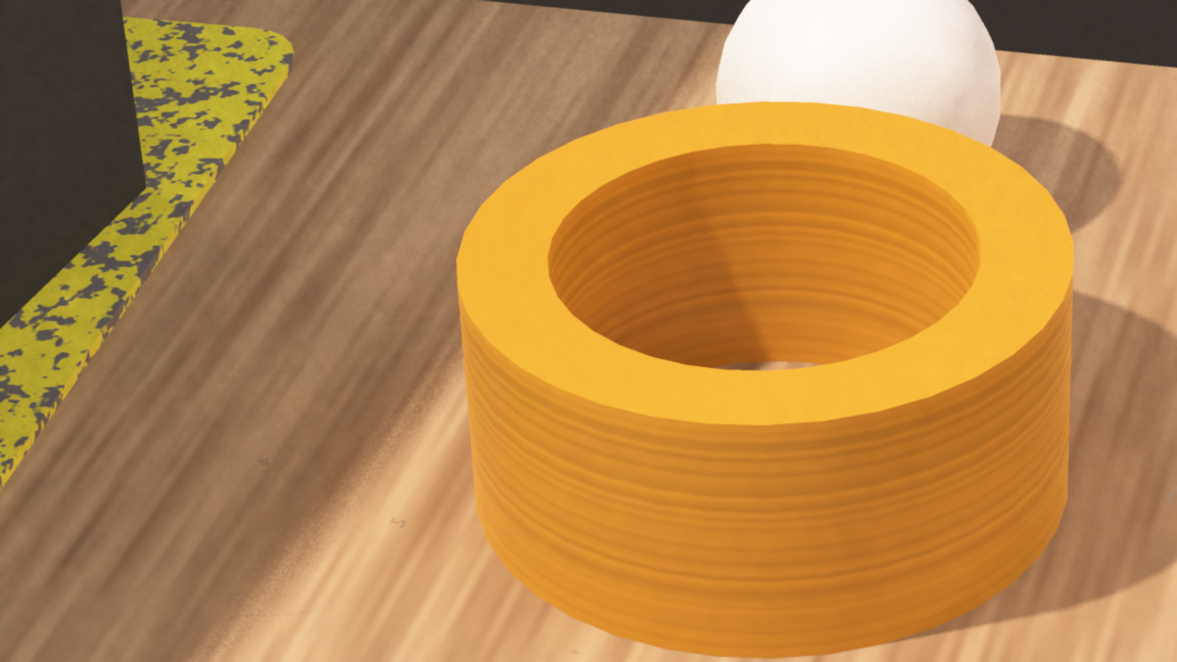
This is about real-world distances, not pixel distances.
est. distance pixel x=535, y=225 to pixel x=1095, y=396 ... 11.3 cm
depth reading for pixel x=966, y=590 ... 60.7 cm
pixel x=125, y=72 camera depth ... 72.6 cm
depth at pixel x=1042, y=442 ... 60.9 cm
point-to-point distance pixel x=125, y=72–pixel x=706, y=569 ... 19.8 cm
pixel x=1026, y=480 z-depth ... 60.9 cm
pixel x=706, y=569 camera range ... 59.4 cm
d(pixel x=966, y=590, pixel x=1042, y=442) ... 2.9 cm
